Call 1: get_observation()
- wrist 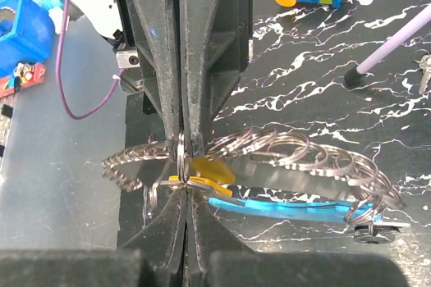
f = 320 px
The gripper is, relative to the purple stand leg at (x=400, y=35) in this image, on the left.
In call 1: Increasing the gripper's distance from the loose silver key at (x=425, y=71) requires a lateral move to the left.
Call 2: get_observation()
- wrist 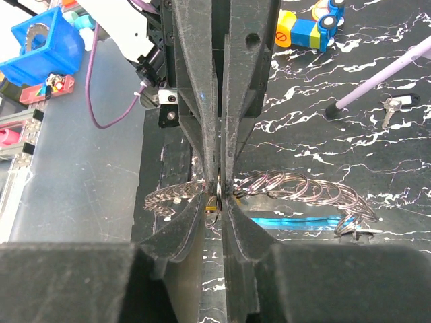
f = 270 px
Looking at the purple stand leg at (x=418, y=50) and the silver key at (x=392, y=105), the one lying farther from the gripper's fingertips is the silver key.
